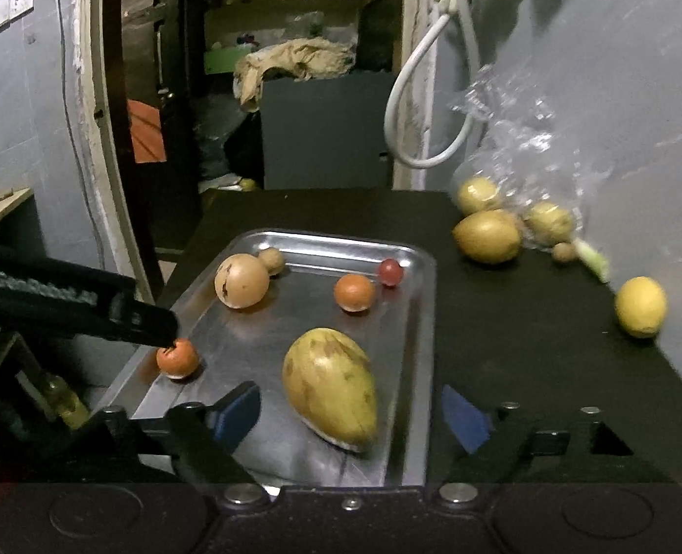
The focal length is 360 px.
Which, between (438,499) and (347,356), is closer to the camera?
(438,499)

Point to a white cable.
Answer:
(392,108)

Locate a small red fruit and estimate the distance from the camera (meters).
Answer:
[390, 272], 0.323 meters

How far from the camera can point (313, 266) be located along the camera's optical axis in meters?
0.358

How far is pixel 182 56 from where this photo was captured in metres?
1.220

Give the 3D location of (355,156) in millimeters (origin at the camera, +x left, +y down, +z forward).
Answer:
(-46, -392, 1148)

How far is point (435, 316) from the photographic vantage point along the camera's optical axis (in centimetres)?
30.1

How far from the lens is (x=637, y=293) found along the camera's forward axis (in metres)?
0.256

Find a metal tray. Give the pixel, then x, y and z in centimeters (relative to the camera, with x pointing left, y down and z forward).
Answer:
[423, 353], at (-5.7, 5.3, 24.4)

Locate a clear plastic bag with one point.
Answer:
[519, 123]

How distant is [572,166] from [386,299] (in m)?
0.288

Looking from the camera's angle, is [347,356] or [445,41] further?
[445,41]

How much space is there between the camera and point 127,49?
115.0 centimetres

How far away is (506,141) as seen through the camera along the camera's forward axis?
0.384 meters

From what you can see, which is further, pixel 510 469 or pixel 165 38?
pixel 165 38

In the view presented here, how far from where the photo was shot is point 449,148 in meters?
0.676

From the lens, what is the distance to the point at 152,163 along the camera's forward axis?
1.463m

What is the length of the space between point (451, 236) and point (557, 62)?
0.314 m

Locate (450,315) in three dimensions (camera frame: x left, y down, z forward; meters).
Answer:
(-0.093, 0.032, 0.301)

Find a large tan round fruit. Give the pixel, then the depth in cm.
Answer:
[241,280], 28.9 cm

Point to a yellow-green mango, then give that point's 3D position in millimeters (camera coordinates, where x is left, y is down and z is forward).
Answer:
(330, 393), at (6, 60, 182)

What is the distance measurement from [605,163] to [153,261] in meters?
1.095

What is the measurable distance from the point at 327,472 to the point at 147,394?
137 millimetres
